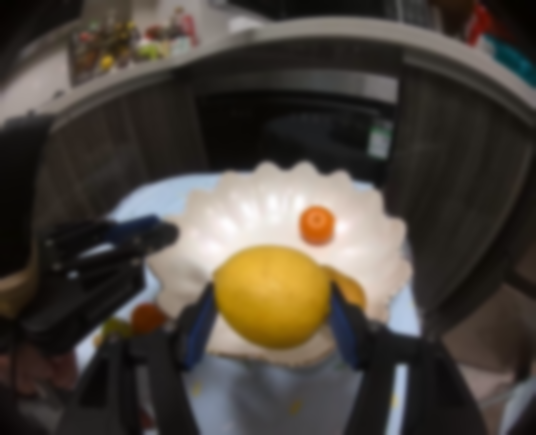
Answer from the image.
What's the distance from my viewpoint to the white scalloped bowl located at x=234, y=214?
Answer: 30.7 cm
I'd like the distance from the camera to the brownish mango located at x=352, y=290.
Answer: 16.5 cm
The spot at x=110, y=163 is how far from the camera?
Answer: 44.1 cm
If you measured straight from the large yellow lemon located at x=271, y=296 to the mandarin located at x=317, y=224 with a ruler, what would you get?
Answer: 18.4 cm
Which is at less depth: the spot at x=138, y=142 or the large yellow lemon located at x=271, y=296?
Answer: the large yellow lemon located at x=271, y=296
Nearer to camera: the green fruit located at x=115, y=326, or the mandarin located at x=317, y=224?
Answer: the green fruit
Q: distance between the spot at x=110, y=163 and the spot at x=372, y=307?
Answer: 67.7 cm
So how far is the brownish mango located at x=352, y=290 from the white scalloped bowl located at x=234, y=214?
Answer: 20.5 cm
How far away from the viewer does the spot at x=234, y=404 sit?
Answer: 13.9 cm
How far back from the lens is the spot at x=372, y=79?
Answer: 27.4 cm
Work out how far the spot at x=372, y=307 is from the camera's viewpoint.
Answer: 15.9 cm
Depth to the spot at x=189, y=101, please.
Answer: 56.0 cm
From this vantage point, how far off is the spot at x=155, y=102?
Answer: 47.5 cm
